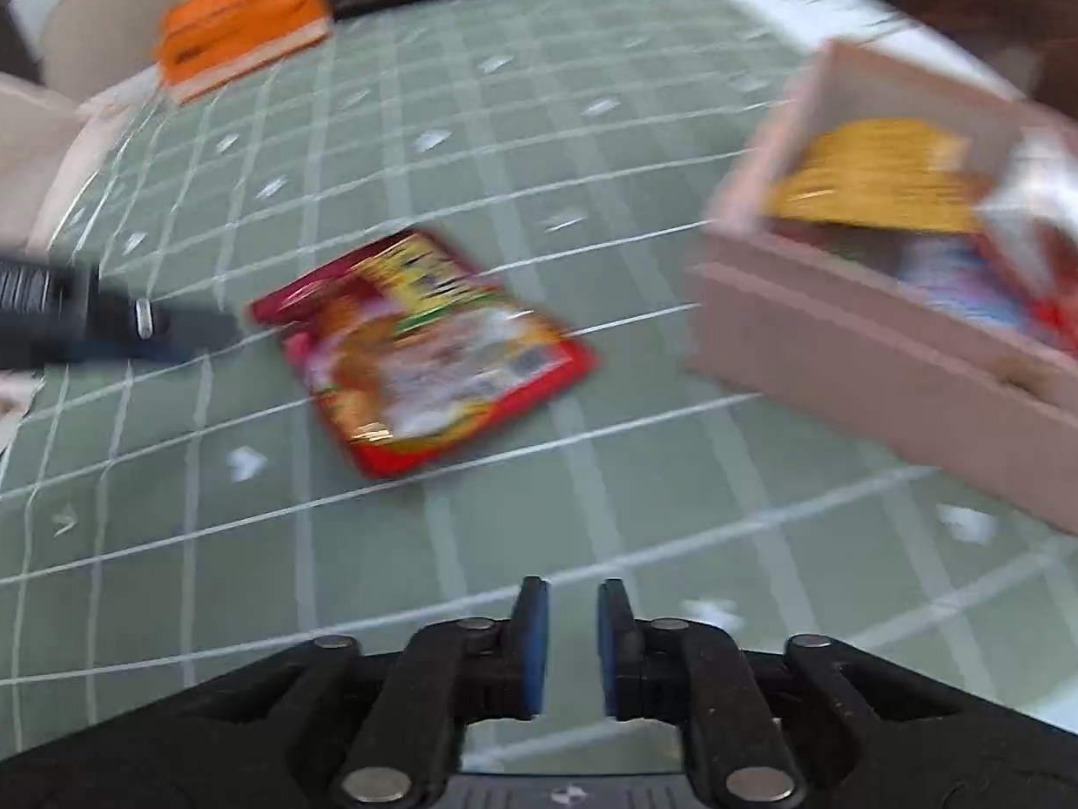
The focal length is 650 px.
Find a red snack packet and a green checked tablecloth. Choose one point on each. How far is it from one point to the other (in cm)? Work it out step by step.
Red snack packet: at (421, 349), depth: about 23.6 cm
Green checked tablecloth: at (647, 462), depth: about 22.2 cm
Difference across the image: about 9.2 cm
Depth difference = 23.6 - 22.2 = 1.4 cm
Total distance = sqrt(difference across the image^2 + depth difference^2) = sqrt(9.2^2 + 1.4^2) = 9.3 cm
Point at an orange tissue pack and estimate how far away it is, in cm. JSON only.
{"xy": [239, 28], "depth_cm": 42.2}
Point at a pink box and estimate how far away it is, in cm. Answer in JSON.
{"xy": [951, 374], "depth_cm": 16.7}
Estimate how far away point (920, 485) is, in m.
0.207
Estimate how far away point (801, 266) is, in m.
0.174
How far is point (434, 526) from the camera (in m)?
0.215
